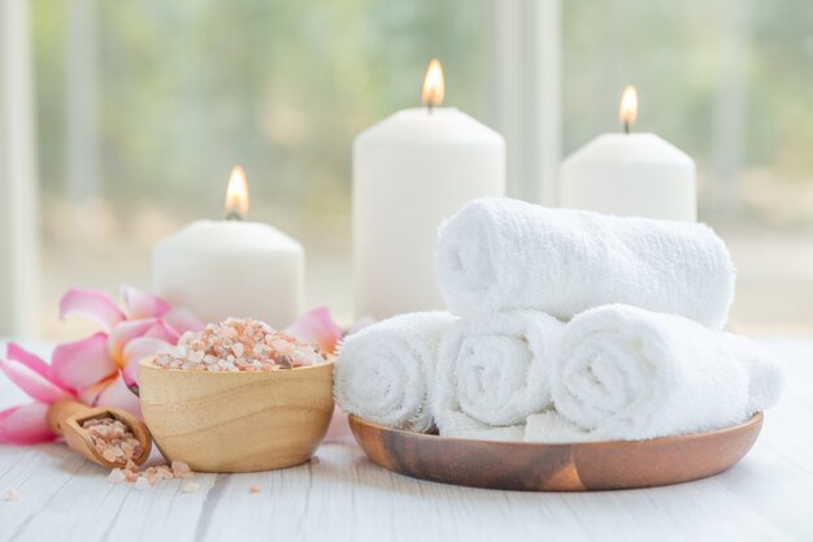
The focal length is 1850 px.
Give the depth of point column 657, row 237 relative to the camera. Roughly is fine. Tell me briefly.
Depth: 111 cm.
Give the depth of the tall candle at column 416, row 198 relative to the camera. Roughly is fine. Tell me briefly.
Depth: 133 cm.
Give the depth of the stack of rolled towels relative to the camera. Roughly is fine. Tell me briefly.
Depth: 103 cm.
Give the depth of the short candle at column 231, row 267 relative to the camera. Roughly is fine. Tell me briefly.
Depth: 130 cm.
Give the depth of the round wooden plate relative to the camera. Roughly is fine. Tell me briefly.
Depth: 101 cm.
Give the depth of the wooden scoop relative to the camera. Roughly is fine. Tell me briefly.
Depth: 111 cm.
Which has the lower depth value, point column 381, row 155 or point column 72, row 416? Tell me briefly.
Point column 72, row 416, it seems.
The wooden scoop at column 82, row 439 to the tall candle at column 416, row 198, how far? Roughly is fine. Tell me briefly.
Straight line: 34 cm.
